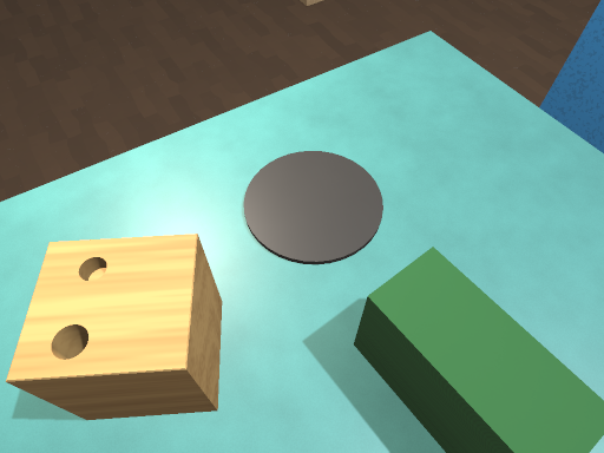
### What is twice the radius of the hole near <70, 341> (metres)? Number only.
0.014

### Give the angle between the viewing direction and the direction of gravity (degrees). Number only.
34

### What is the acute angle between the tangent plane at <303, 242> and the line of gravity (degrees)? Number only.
90

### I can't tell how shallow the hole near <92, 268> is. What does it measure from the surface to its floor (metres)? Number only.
0.010

